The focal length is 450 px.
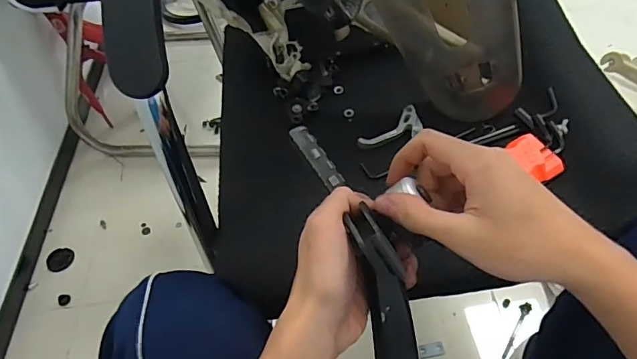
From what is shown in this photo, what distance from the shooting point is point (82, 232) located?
1.003 m

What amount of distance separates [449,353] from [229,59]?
0.611m

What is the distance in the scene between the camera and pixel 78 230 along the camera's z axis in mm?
1011

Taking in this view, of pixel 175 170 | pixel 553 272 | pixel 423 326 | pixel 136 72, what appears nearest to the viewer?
pixel 553 272

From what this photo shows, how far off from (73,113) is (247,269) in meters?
0.855

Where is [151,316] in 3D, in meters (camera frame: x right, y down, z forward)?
(-0.116, 0.095, 0.310)

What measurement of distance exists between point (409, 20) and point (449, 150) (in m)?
0.225

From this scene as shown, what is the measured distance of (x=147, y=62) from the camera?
347 millimetres

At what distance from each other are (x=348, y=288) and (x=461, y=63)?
0.992 ft

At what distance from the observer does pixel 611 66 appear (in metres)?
1.117

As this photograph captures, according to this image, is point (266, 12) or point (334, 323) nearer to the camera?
point (334, 323)

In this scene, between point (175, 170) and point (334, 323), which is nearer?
point (334, 323)

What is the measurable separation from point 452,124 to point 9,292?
0.873 m

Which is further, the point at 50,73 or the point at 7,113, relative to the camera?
the point at 50,73

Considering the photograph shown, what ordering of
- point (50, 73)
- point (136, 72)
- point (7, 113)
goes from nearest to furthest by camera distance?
point (136, 72)
point (7, 113)
point (50, 73)

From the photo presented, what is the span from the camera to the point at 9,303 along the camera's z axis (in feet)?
2.812

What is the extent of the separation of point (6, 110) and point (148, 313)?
0.865 m

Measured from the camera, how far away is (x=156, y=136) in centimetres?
39.1

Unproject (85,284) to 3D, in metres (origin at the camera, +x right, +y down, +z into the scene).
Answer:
(-0.485, 0.218, 0.930)

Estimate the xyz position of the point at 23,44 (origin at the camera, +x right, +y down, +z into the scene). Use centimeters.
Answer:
(-67.8, -31.0, 102.7)

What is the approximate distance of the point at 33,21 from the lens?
1.085 m

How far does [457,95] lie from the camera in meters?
0.499

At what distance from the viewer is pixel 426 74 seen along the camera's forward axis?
1.621ft
